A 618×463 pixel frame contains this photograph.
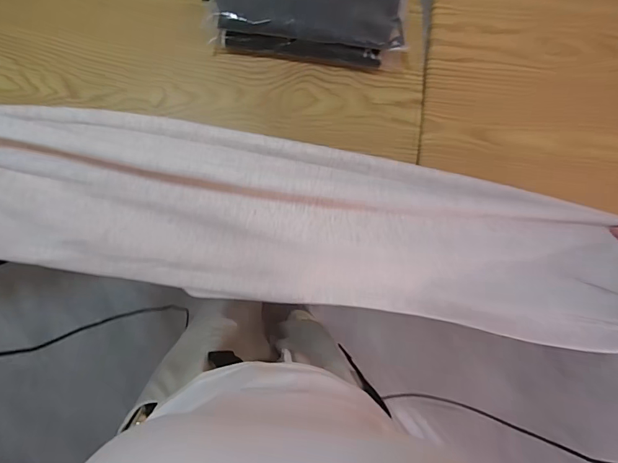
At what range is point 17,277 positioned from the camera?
1.193m

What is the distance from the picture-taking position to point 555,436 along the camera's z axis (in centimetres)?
147.9

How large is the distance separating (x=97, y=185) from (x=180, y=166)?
0.105 m

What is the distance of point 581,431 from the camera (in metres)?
1.422

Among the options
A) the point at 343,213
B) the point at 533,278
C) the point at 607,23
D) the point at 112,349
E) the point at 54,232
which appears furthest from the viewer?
the point at 112,349

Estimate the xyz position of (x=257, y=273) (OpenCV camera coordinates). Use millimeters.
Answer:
(-72, 54, 527)

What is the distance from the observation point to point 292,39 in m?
0.576

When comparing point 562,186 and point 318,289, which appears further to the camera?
point 562,186

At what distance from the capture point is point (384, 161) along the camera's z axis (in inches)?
19.23

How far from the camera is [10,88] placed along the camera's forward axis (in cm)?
57.1

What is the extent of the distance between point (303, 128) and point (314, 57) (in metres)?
0.115

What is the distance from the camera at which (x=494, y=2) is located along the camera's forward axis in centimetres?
69.5

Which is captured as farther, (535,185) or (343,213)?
(535,185)

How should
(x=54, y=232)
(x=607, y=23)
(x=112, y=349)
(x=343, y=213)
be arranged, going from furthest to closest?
(x=112, y=349) → (x=607, y=23) → (x=343, y=213) → (x=54, y=232)

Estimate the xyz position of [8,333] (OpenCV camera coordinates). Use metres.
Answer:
(-0.989, 0.338, 1.192)

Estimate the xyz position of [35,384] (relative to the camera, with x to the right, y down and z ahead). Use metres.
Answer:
(-0.917, 0.509, 1.246)

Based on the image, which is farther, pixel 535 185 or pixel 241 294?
pixel 535 185

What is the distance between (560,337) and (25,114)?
698mm

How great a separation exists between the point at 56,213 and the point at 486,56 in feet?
2.214

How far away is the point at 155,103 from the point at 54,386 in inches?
44.50

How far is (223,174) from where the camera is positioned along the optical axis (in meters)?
0.405

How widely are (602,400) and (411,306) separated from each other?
113.5 centimetres

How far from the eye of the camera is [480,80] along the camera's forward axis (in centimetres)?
66.2
